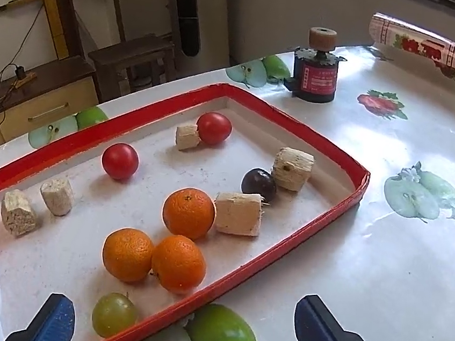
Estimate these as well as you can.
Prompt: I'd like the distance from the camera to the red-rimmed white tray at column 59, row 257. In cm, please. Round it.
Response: 24 centimetres

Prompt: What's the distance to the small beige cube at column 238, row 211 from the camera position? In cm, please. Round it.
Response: 22 centimetres

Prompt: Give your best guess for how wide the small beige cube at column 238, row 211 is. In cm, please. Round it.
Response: 3 centimetres

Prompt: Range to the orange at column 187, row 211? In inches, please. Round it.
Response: 9 inches

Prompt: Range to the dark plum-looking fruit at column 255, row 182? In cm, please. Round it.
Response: 25 centimetres

